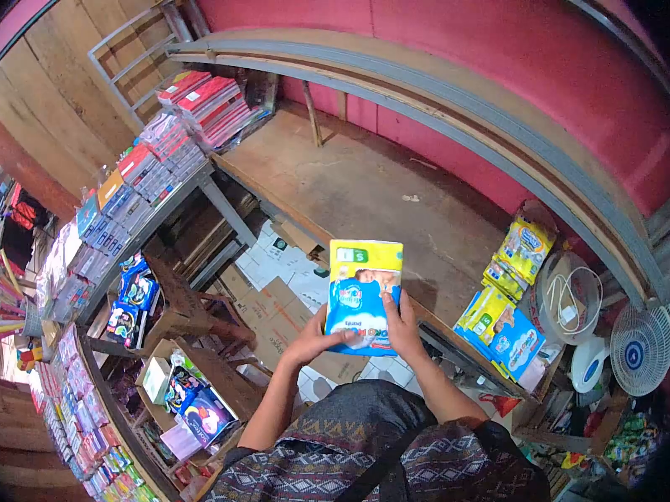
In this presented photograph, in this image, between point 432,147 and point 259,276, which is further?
point 259,276

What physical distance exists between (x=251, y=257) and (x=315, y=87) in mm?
1132

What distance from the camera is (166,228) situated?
4.715 ft

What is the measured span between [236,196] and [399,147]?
0.897 meters

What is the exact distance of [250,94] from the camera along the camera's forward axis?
111.6 centimetres

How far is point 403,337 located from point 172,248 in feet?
5.536

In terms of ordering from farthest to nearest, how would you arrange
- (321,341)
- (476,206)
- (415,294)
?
1. (476,206)
2. (415,294)
3. (321,341)

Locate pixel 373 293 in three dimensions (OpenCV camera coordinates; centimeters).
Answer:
(6.9, 7.7, 45.2)

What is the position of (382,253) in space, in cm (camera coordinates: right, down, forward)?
(9.1, 0.4, 48.5)

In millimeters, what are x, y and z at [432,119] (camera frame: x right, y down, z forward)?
(196, -257, 432)

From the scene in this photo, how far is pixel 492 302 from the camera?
0.556 metres

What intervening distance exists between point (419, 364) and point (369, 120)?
91.8 centimetres

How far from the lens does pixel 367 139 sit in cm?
96.8

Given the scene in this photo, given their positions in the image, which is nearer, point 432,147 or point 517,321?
point 517,321

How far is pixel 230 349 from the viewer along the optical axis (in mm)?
1322

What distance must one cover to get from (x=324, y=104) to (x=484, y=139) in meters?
0.835

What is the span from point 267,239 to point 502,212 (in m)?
1.421

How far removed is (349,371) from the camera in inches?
52.26

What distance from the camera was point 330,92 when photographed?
3.180 ft

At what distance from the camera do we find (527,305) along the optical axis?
553mm

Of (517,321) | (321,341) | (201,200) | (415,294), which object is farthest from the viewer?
(201,200)

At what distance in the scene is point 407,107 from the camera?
44.9cm

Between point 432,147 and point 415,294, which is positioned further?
point 432,147
